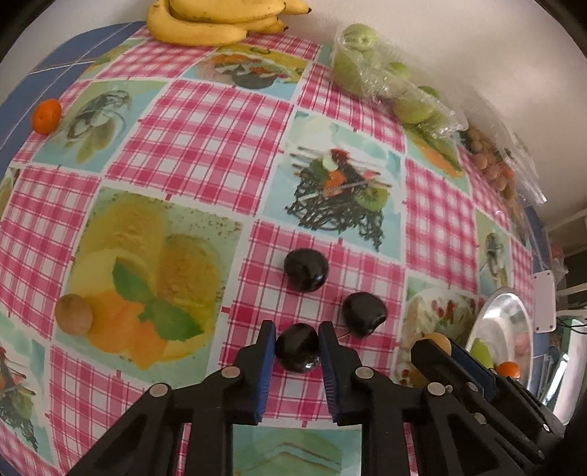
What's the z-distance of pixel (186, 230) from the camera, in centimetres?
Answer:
13.9
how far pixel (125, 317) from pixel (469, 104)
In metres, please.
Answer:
0.530
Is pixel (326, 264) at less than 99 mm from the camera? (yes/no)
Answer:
no
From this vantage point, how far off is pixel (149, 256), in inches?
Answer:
5.0
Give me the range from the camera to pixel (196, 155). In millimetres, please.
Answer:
158
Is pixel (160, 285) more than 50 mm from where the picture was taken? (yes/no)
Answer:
yes
